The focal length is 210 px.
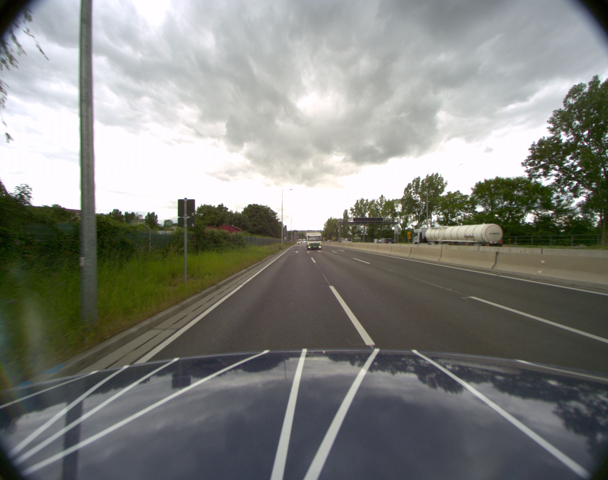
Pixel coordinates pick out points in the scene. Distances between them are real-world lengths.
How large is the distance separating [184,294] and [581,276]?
11526 millimetres

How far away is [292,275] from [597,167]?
36940 millimetres

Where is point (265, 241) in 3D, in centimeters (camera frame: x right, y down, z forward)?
(-792, -10, 4218)

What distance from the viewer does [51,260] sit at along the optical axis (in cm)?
655

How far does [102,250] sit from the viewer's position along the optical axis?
805cm

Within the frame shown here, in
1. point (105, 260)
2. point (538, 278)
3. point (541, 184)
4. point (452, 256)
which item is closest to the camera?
point (538, 278)

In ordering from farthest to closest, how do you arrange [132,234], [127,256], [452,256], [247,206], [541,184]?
[247,206], [541,184], [452,256], [132,234], [127,256]

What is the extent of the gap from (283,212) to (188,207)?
33900mm

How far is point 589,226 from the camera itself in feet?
90.4

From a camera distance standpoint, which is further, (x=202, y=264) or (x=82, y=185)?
(x=202, y=264)

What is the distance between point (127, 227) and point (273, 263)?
8.68 metres

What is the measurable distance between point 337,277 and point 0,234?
9931mm

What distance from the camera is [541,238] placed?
2939 cm

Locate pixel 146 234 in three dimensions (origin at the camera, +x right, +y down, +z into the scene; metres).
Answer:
(-7.82, -0.41, 10.54)

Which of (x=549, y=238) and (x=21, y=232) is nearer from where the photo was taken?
(x=21, y=232)

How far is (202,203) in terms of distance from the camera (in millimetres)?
53264

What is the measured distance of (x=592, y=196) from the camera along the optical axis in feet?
73.7

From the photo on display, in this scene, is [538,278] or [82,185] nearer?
[82,185]

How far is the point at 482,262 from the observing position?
9.66 meters

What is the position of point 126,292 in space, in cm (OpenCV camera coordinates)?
(-451, 126, 538)

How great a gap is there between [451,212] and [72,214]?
51400 mm

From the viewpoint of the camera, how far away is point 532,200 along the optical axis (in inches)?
1187

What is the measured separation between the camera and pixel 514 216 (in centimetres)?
3182
